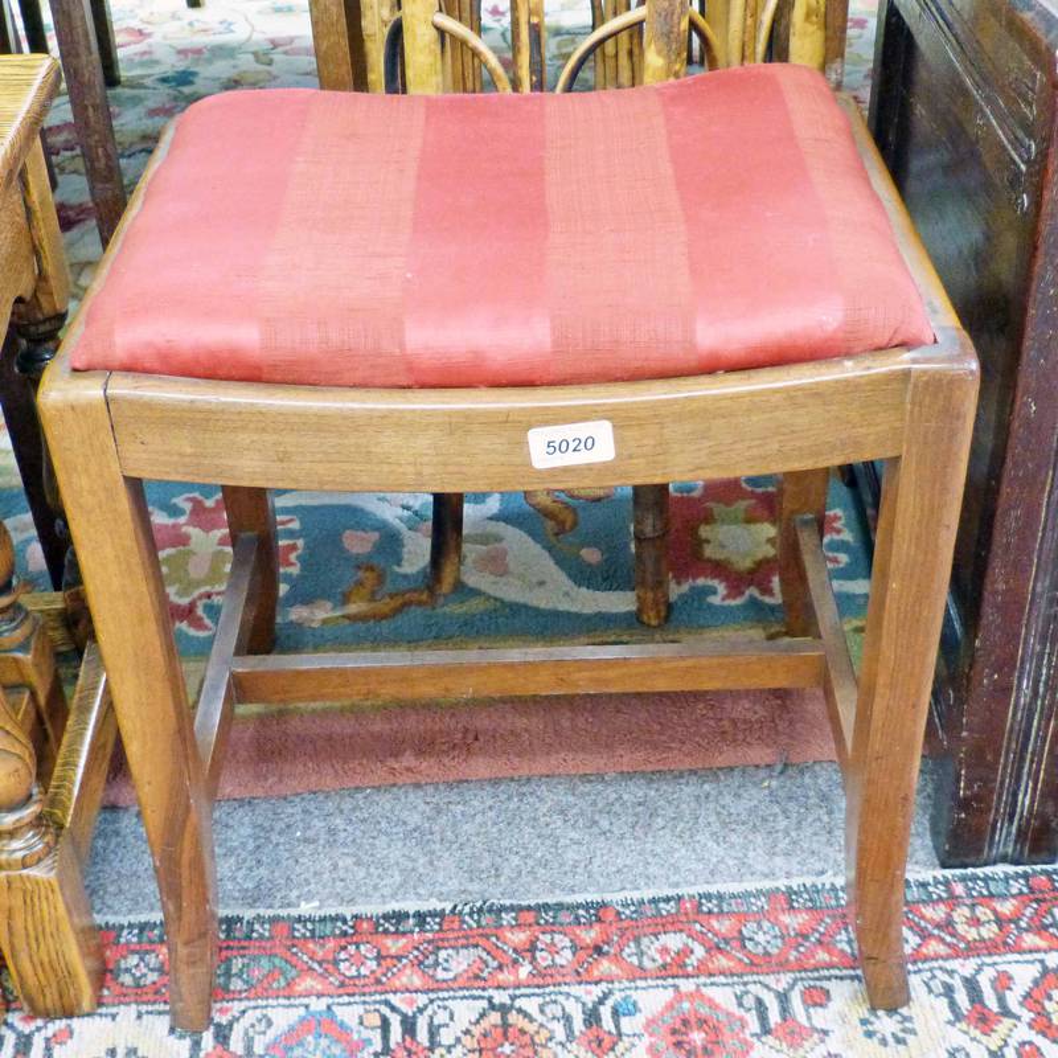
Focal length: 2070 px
[request] How long does the white paper label measure from end to end? Tell me briefly.
[reply] Around 4.3 centimetres long.
[request] How long does the seat cushion measure from end to end? Tell me briefly.
[reply] Around 42.0 centimetres long.
[request] How long does the stool stretcher bar at (517, 665) measure from end to end? Tell me briefly.
[reply] Around 41.8 centimetres long.
[request] What's farther from the viewpoint: the white paper label or the stool stretcher bar at (517, 665)? Tell me briefly.
[reply] The stool stretcher bar is the farther one.
